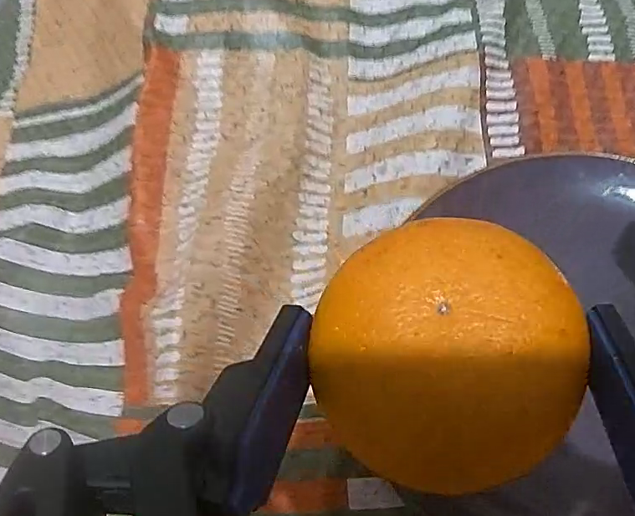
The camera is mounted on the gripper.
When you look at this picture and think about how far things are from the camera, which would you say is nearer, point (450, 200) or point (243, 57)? Point (450, 200)
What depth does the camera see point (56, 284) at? 25.4 centimetres
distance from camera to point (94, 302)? 24.5 centimetres
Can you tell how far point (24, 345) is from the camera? 23.7 centimetres
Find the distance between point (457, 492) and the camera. 10.1 centimetres
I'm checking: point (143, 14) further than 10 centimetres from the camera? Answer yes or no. Yes
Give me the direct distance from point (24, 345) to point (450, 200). 22.9 centimetres
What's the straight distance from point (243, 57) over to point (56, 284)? 16.1 centimetres
